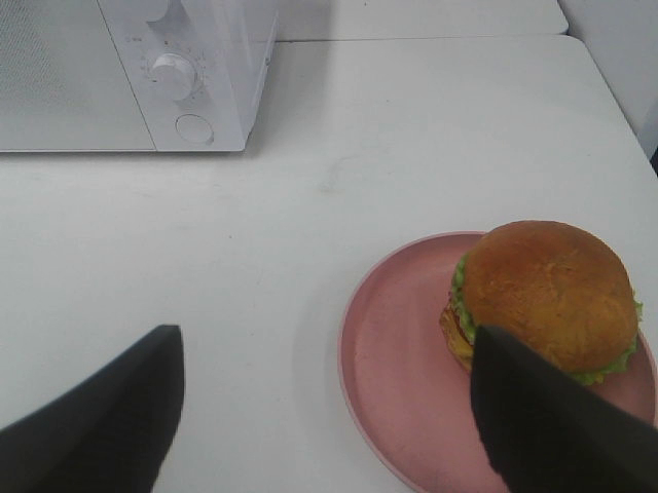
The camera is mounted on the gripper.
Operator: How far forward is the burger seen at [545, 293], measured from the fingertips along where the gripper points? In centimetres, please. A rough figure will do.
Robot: 15 cm.
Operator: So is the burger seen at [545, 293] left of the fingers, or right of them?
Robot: Right.
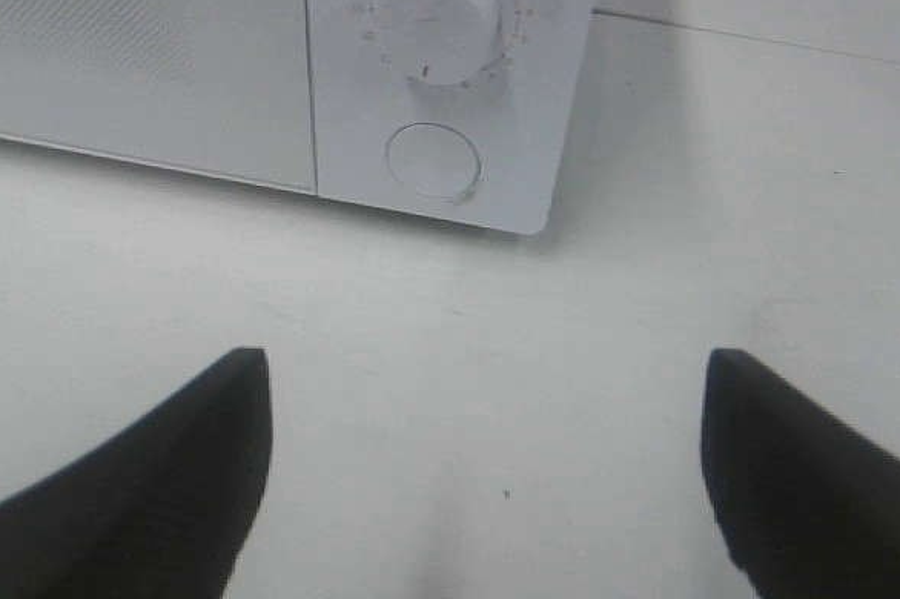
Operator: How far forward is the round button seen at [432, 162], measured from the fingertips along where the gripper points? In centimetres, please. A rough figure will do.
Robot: 17 cm.
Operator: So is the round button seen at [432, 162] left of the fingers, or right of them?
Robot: Left.
